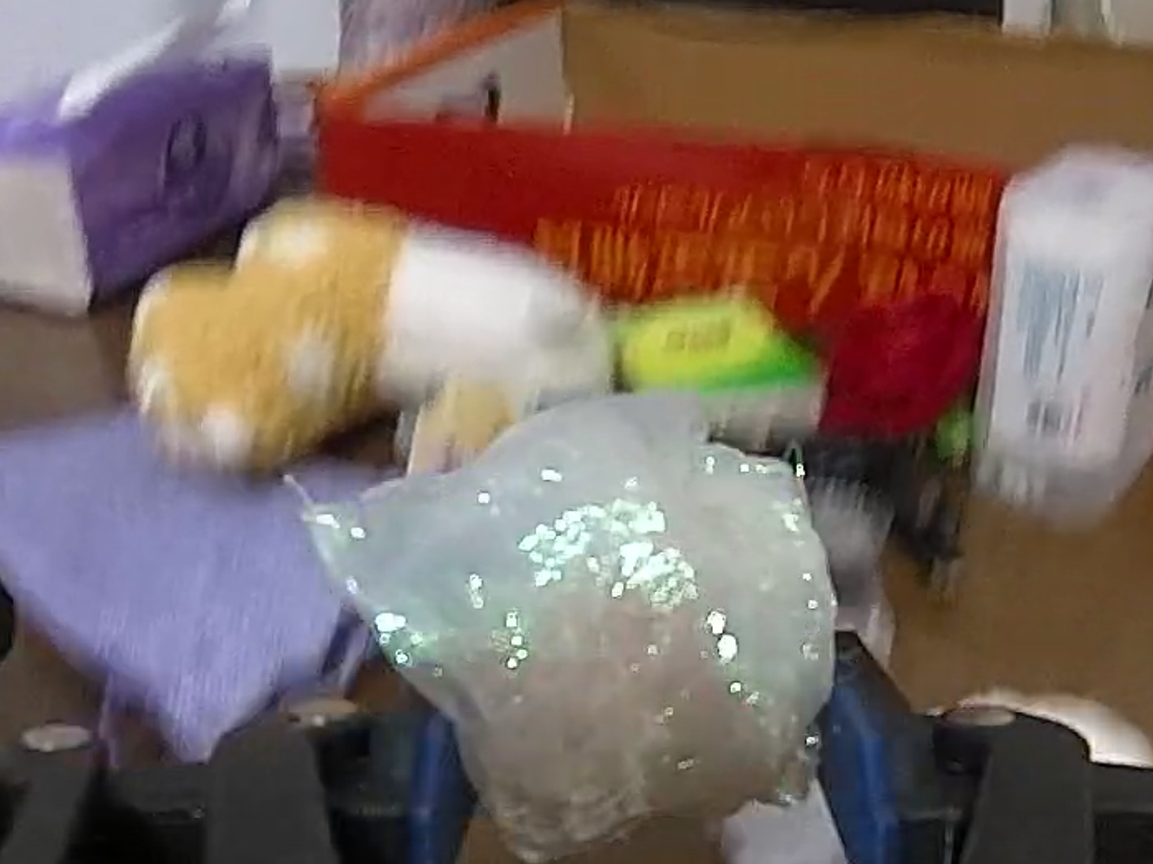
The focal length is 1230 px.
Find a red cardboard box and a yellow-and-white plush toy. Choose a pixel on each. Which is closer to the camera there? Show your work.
Red cardboard box: at (825, 169), depth ≈ 37.0 cm
Yellow-and-white plush toy: at (338, 317), depth ≈ 33.2 cm
Depths: 33.2 < 37.0
Closer to the camera: yellow-and-white plush toy
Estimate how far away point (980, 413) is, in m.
0.316
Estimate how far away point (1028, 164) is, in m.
0.567
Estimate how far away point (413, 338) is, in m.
0.339
